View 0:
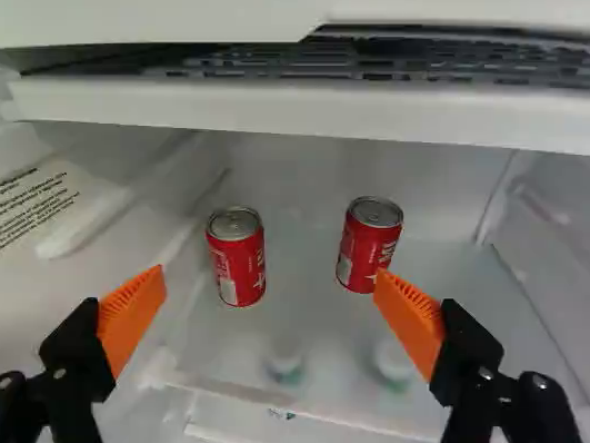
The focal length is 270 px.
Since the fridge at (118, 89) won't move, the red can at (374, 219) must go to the left in the image to meet it.
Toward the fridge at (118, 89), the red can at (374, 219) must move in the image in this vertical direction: up.
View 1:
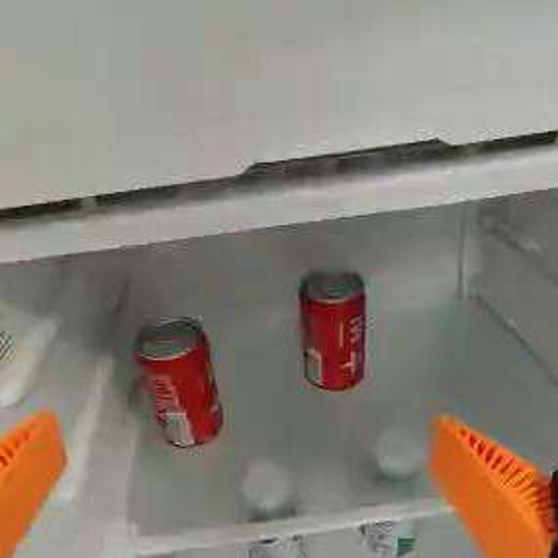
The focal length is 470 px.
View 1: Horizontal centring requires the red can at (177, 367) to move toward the right.
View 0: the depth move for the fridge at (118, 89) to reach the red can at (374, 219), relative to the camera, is farther
